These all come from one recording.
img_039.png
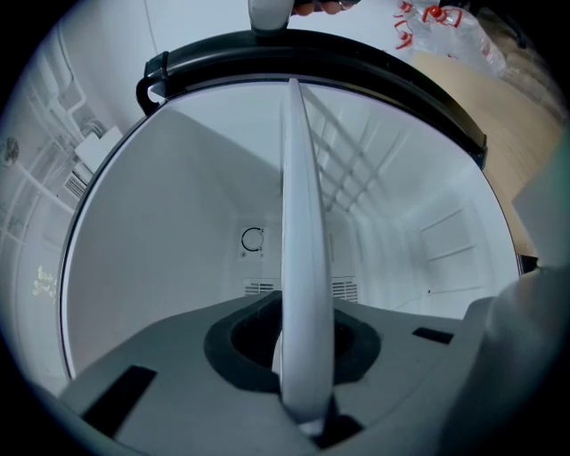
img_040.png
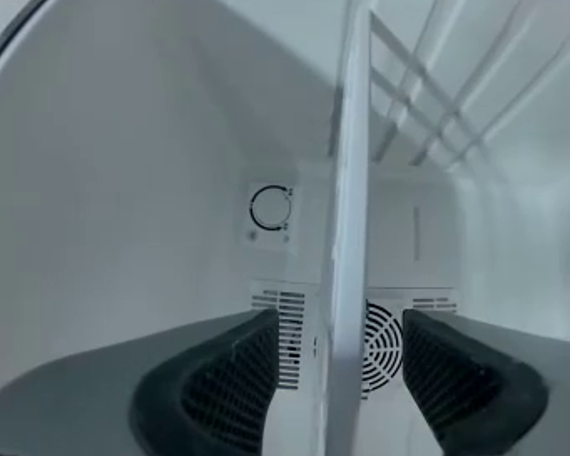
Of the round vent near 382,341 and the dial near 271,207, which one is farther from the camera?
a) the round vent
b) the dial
b)
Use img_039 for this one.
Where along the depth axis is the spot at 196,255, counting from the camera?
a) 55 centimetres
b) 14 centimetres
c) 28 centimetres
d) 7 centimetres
b)
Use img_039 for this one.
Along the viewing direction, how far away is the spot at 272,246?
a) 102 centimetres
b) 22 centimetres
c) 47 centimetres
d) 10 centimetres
b)
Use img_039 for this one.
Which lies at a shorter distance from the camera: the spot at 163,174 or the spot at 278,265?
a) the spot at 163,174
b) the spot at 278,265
a)
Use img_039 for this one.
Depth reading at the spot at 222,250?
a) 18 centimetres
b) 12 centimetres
a)
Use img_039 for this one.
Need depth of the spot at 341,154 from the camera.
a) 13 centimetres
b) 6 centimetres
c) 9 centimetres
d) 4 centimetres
a)
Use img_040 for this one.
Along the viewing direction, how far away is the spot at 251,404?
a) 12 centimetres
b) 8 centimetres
b)
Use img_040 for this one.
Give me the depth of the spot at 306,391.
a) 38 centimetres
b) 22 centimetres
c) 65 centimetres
b)
